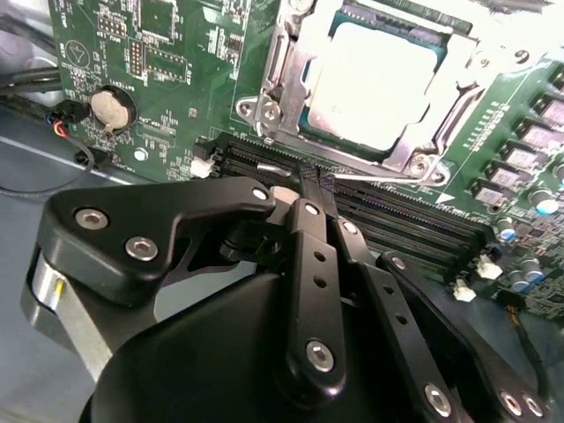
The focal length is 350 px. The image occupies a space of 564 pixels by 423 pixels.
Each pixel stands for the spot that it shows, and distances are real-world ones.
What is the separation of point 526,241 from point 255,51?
157mm

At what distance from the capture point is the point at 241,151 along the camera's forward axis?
0.170 metres

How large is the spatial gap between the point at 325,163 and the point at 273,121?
0.033 metres

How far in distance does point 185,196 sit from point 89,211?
0.025m

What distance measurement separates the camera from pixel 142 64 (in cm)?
16.0

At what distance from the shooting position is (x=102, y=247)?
0.067 meters

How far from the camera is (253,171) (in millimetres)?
173

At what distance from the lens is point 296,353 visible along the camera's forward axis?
0.199ft

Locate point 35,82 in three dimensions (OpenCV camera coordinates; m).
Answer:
(-0.134, -0.070, 0.189)

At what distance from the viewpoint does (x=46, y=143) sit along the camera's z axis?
204mm

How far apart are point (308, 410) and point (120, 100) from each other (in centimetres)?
16.1

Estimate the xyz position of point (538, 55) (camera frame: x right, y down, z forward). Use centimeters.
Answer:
(9.1, -5.4, 12.2)

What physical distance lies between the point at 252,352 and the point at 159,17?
14.1 cm

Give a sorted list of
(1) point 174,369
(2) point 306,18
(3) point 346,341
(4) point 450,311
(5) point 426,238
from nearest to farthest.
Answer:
(1) point 174,369
(3) point 346,341
(4) point 450,311
(2) point 306,18
(5) point 426,238

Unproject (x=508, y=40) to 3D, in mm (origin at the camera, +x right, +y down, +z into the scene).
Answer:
(80, -59, 121)

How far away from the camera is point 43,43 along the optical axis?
0.178 meters

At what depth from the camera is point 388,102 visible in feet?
0.451

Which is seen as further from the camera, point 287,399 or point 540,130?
point 540,130

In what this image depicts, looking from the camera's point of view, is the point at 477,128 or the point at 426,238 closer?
the point at 477,128

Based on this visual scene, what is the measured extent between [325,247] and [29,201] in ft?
0.517

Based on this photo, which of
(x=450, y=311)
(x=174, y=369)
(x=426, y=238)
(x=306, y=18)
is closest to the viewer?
(x=174, y=369)

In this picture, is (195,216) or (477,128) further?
(477,128)

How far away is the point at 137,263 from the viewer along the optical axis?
0.068 meters
